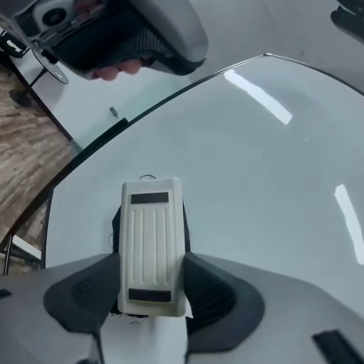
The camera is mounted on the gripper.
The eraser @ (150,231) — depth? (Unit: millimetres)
96 mm
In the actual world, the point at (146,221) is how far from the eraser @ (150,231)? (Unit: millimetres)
8 mm
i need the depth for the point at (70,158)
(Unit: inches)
64.0 in
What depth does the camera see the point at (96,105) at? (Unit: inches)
69.8 in
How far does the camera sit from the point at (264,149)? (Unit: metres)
0.181 m
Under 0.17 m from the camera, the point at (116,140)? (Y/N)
N
